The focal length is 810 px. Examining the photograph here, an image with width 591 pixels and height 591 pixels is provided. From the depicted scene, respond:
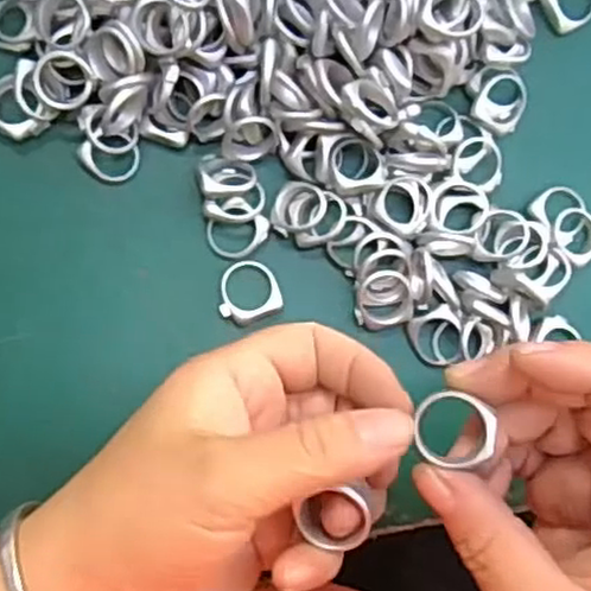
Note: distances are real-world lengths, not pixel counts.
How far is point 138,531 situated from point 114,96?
15.6cm

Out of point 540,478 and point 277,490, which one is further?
point 540,478

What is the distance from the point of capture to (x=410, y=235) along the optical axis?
0.997 feet

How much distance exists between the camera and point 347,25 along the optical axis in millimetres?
286

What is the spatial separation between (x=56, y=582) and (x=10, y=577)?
0.014 meters

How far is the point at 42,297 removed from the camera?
12.03 inches

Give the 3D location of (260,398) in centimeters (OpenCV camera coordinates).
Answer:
(-1.1, 3.1, 24.4)

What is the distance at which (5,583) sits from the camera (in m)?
0.215

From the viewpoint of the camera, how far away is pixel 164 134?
307 millimetres

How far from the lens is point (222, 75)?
0.298m

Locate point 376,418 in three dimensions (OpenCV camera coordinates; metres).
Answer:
(0.022, 0.034, 0.225)

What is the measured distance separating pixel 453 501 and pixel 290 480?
5.3 cm

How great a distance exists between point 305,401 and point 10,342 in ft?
0.386

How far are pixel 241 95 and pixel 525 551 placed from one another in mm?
180

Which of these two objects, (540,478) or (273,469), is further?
(540,478)

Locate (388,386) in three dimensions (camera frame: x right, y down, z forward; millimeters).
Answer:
(28, 28, 247)

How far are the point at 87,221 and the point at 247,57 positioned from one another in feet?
0.287

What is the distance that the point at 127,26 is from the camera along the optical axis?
11.14 inches

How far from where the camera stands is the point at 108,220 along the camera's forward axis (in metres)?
0.310

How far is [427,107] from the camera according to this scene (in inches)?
12.72
